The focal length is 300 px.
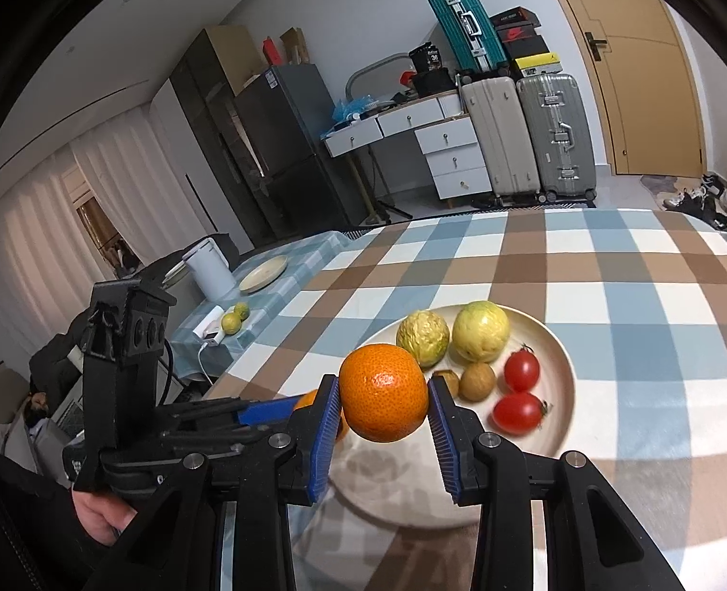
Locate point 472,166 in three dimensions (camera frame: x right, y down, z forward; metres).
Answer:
(0.793, -0.973, 1.926)

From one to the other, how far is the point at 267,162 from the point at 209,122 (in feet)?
3.935

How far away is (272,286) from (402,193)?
244.8cm

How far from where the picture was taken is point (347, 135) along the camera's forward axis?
224.3 cm

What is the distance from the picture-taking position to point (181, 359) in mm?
1187

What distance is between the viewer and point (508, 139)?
1629mm

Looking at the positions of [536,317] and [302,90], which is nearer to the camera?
[536,317]

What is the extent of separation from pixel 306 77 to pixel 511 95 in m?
2.028

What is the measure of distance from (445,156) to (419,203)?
82.7 centimetres

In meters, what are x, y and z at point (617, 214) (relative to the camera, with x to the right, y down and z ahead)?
(0.462, -0.160, 0.374)

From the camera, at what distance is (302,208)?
119.58 inches

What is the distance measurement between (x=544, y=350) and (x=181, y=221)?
4506 mm

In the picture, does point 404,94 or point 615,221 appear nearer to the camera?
point 615,221

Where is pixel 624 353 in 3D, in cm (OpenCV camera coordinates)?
(25.2, 5.2, 19.6)

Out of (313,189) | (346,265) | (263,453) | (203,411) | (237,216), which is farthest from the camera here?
(237,216)

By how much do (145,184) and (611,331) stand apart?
184.10 inches

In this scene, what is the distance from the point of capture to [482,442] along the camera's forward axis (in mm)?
73

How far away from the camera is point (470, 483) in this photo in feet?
0.204

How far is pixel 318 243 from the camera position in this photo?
4.070 feet

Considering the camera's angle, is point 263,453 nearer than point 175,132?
Yes

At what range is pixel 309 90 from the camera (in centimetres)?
239.8

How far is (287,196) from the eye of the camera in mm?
3032

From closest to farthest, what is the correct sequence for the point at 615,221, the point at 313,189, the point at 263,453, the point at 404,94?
the point at 263,453, the point at 615,221, the point at 404,94, the point at 313,189
